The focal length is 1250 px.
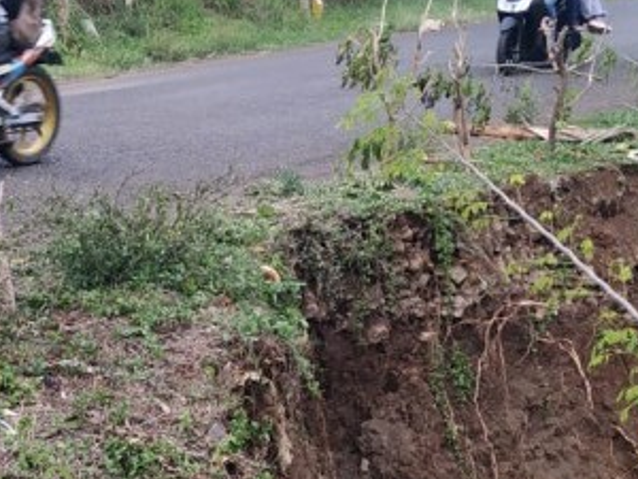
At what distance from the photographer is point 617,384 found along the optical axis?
278 inches

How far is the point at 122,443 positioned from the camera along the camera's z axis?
3.91 m

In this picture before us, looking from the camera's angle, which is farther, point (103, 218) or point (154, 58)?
point (154, 58)

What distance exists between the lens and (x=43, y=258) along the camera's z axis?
17.6 feet

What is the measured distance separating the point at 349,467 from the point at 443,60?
278 inches

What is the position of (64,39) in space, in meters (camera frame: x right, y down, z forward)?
(-2.92, -2.30, 14.29)

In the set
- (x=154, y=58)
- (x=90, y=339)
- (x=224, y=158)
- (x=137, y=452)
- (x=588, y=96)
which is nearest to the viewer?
(x=137, y=452)

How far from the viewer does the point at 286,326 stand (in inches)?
195

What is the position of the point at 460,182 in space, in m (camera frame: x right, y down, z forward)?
(0.70, -0.28, 6.48)

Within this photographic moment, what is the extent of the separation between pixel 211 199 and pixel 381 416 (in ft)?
4.54

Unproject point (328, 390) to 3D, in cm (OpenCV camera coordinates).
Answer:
(4, 71, 589)

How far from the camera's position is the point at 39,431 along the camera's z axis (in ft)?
13.0

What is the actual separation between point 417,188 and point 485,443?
132 centimetres

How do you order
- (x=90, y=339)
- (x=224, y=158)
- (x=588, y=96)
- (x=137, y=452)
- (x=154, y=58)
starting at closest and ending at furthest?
(x=137, y=452) → (x=90, y=339) → (x=224, y=158) → (x=588, y=96) → (x=154, y=58)

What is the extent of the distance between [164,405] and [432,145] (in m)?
2.81

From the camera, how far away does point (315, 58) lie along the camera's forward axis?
1488 cm

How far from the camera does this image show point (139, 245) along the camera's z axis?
519 cm

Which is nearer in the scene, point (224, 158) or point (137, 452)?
point (137, 452)

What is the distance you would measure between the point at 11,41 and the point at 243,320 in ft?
11.1

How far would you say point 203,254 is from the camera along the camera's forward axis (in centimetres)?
531

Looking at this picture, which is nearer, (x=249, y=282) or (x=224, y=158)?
(x=249, y=282)

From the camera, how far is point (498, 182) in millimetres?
6608

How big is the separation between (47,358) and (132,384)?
36cm
